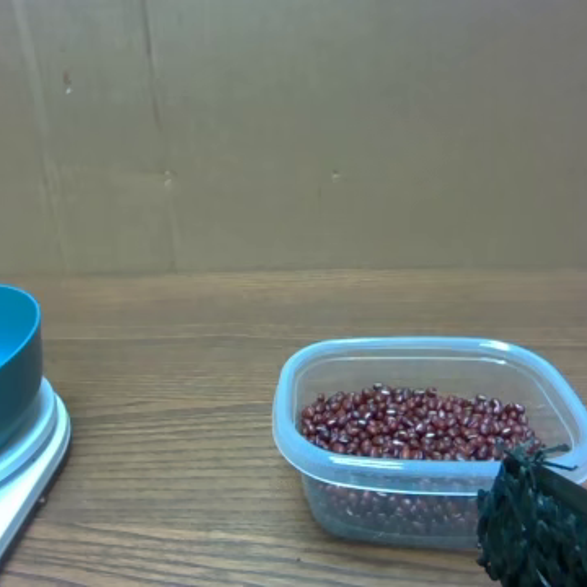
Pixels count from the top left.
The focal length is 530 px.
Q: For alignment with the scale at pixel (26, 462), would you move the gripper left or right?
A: left
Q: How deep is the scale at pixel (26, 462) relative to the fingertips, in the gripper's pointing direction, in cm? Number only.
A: 18
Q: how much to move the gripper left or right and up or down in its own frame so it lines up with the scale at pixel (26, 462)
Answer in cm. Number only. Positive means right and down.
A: [-13, 16]
